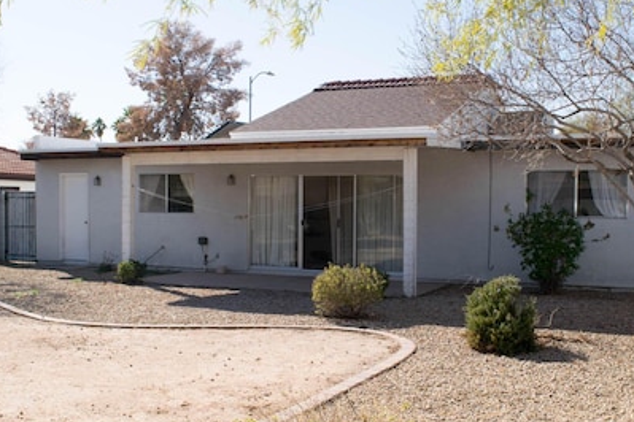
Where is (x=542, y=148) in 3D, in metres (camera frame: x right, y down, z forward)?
(3.54, -0.98, 13.35)

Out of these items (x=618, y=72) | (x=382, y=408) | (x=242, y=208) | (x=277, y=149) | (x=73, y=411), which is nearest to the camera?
(x=382, y=408)

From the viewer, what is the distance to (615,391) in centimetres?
710

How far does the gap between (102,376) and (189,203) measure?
10467 millimetres

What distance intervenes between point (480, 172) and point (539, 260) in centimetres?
231

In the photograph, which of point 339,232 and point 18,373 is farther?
point 339,232

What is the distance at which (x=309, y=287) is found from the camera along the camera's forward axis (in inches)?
580

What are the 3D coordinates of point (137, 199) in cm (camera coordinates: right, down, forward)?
(-390, -26, 1854)

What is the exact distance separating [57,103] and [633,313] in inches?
1678

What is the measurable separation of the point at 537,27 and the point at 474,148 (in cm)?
566

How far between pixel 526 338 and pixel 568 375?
1.04 metres

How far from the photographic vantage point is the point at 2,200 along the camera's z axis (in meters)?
20.9

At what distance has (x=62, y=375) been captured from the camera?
792 centimetres

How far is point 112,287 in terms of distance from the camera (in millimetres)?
14801

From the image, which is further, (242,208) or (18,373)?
(242,208)

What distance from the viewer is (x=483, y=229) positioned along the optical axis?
15.4 m

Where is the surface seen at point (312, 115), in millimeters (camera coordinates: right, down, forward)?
(-96, -1955, 17427)

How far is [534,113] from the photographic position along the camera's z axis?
1075 centimetres

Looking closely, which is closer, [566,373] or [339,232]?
[566,373]

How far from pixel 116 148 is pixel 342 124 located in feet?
14.5

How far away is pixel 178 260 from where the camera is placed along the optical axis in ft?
59.8

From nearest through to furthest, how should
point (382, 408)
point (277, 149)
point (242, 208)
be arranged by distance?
point (382, 408) < point (277, 149) < point (242, 208)

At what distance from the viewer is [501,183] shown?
15185mm
